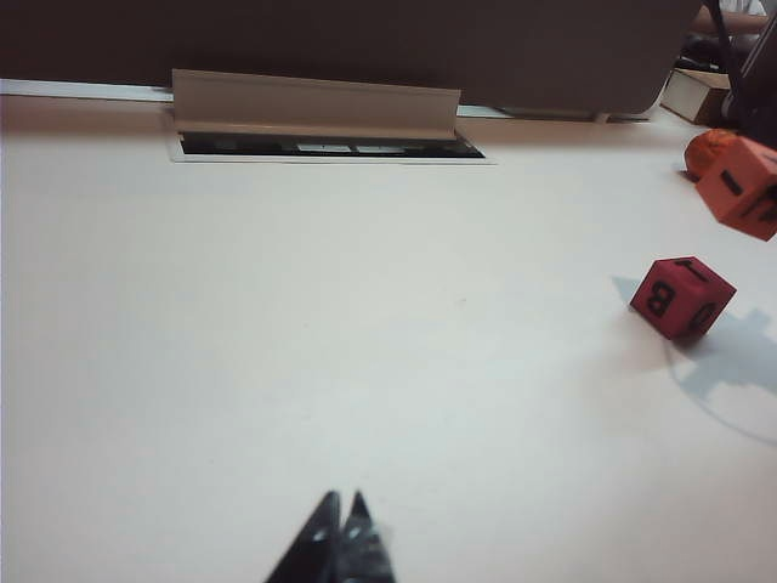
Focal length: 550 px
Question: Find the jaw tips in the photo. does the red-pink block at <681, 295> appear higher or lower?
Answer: Higher

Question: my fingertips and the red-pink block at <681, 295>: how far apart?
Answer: 44.6 centimetres

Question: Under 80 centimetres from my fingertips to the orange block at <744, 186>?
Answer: Yes

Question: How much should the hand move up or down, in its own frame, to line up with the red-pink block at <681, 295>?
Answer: 14.8 centimetres down

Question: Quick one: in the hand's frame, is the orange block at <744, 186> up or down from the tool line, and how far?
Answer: 5.1 centimetres down

